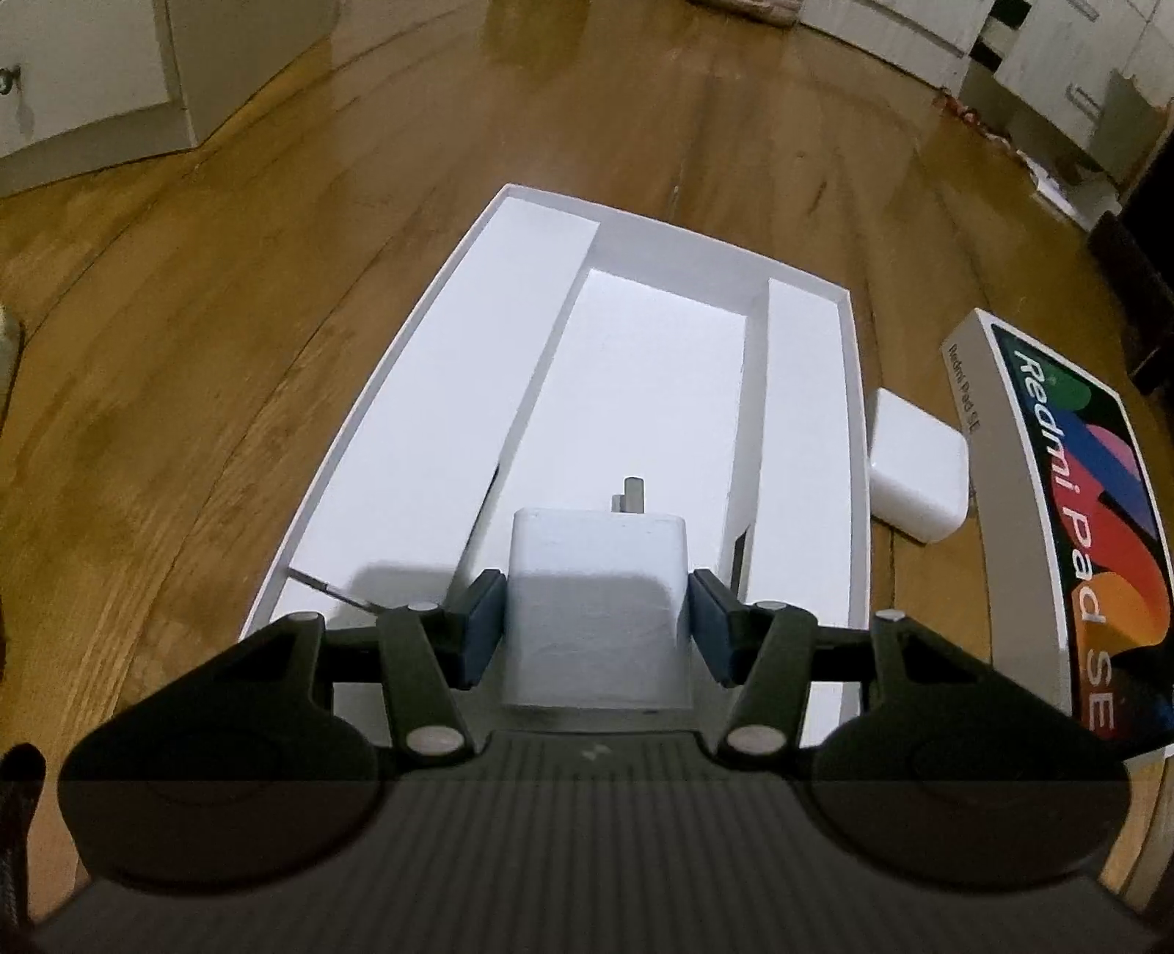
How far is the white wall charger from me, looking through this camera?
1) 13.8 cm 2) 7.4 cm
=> 1
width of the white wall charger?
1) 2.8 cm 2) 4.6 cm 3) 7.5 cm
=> 2
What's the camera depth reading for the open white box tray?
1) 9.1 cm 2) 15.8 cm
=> 2
